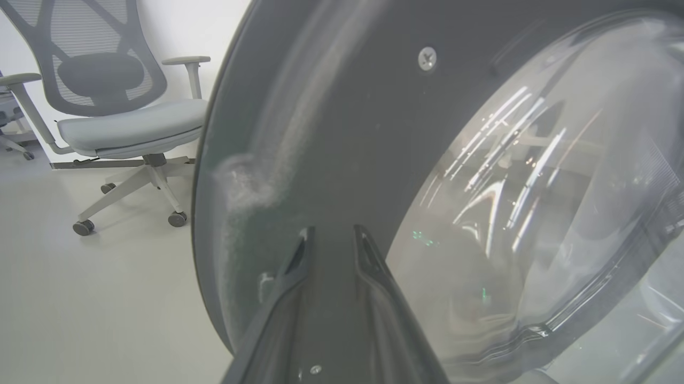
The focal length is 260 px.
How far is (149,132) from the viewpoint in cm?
96.4

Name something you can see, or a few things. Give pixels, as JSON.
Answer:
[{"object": "door", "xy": [374, 134]}, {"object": "grey office chair", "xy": [118, 106]}]

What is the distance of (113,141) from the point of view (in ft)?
2.904

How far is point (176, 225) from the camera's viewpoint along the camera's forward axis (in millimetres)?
1112

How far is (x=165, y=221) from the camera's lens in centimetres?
114.4

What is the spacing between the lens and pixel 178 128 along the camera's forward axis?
1.029m

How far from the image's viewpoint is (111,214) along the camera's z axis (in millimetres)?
1199

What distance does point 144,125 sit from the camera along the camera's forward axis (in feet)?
3.121

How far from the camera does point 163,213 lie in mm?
1194
